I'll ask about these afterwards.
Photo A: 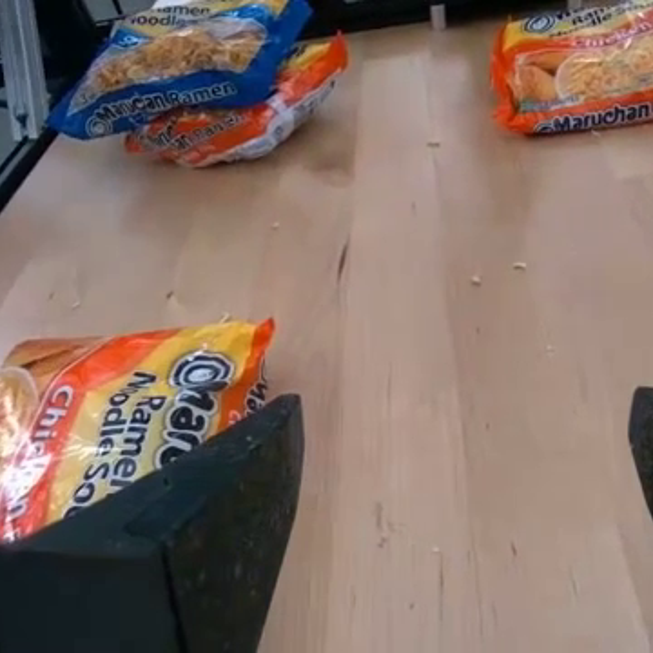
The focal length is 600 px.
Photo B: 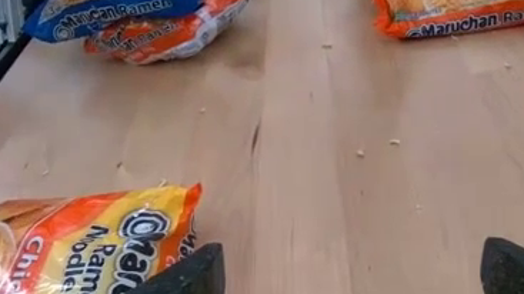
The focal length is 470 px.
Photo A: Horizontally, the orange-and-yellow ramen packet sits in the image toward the left.
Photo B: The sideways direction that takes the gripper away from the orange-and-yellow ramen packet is right.
